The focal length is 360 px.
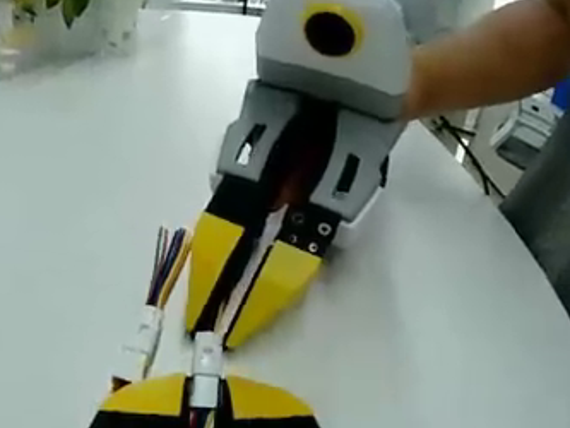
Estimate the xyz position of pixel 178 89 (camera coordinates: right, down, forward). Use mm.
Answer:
(-121, -148, 397)

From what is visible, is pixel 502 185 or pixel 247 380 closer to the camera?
pixel 247 380

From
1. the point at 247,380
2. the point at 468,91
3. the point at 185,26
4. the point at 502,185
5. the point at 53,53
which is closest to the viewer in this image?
the point at 247,380

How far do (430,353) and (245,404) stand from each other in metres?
0.108

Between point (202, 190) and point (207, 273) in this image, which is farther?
point (202, 190)

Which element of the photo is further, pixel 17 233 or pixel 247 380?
pixel 17 233

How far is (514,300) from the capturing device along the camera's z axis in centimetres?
19.7

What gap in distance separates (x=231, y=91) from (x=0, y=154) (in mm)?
275

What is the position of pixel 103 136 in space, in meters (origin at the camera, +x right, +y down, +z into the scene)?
(-0.150, -0.066, 0.271)

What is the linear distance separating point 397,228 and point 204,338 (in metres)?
0.154

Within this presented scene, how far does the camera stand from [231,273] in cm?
15.3

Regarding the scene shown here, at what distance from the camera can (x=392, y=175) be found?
0.998ft

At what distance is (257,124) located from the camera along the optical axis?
0.579 ft

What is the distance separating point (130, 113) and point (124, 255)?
7.99 inches

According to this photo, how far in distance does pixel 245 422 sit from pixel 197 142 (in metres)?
0.243

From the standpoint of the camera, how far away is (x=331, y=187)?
6.40 inches

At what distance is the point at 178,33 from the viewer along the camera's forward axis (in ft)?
2.599

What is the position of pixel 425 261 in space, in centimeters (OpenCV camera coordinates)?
(8.9, 2.9, 21.4)

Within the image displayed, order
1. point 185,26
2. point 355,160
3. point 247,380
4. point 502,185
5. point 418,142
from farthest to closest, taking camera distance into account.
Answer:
point 502,185 > point 185,26 > point 418,142 > point 355,160 > point 247,380

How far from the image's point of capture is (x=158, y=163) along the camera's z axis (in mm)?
249

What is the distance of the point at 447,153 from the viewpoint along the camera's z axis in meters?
0.387

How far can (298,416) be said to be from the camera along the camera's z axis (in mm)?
81

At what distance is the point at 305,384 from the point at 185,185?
0.151 meters
